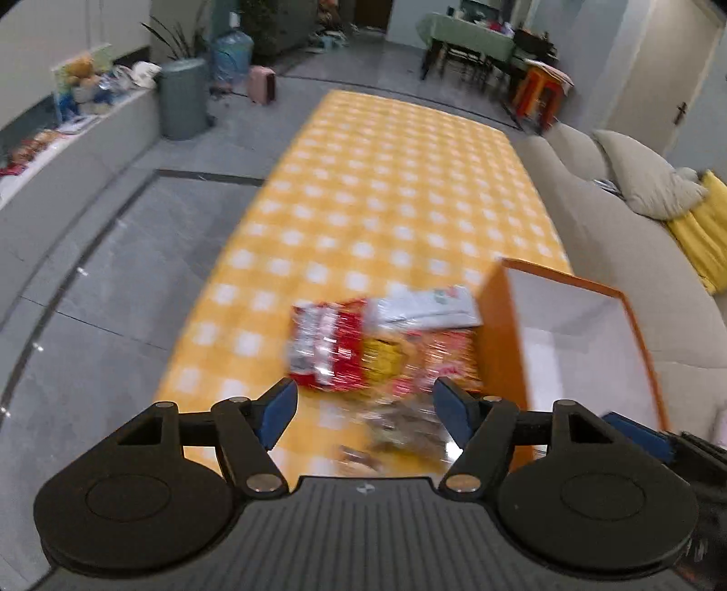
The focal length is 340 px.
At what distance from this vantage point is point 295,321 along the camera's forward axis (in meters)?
0.375

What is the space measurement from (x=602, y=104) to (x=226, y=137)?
103.69 inches

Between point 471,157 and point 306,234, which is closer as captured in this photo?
point 306,234

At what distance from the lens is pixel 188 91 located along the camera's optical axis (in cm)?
121.3

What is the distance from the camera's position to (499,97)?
2.887m

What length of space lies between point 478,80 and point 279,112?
2579 millimetres

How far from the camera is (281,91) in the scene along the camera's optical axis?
1933 mm

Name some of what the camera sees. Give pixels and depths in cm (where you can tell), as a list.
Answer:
- white pack (427, 305): 40.0 cm
- red pack (327, 350): 33.5 cm
- orange pack (436, 359): 35.1 cm
- beige sofa (614, 218): 77.7 cm
- yellow checked table (391, 191): 59.5 cm
- yellow cushion (700, 232)

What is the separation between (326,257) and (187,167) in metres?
1.175

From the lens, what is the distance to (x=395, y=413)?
1.027ft

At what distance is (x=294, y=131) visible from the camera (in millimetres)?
1546

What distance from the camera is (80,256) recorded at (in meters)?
0.865

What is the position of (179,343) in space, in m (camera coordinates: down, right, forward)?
(0.046, -0.215, 0.351)

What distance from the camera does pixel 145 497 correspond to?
4.7 cm

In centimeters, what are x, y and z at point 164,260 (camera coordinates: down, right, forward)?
(-13.3, -62.3, 92.1)

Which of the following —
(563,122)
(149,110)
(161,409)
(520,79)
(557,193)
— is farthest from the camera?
(520,79)

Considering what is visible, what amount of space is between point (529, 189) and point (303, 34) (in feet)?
11.523

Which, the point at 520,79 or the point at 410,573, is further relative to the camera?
the point at 520,79
